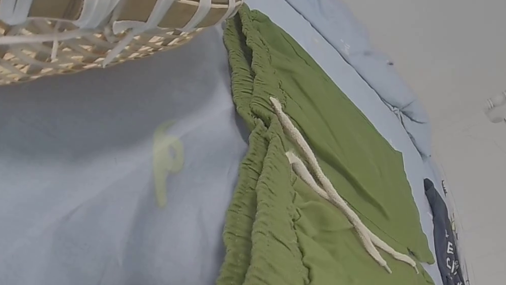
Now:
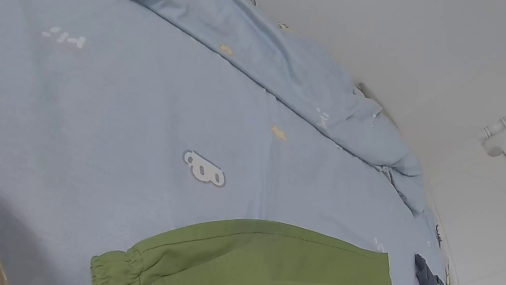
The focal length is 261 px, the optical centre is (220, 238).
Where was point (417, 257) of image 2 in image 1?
[426, 180]
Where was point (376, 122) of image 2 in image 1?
[389, 67]
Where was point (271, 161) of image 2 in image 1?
[311, 47]
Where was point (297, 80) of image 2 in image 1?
[326, 16]
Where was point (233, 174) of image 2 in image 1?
hidden
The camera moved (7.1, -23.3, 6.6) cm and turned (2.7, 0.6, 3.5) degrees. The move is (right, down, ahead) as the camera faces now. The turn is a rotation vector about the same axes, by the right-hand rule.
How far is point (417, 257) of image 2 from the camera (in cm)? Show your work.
Same point in image 1: (426, 180)
Lens distortion: too large to triangulate
Depth by eye ≈ 60.7 cm
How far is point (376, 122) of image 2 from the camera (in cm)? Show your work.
Same point in image 1: (389, 67)
Lens distortion: too large to triangulate
Depth by eye ≈ 63.3 cm
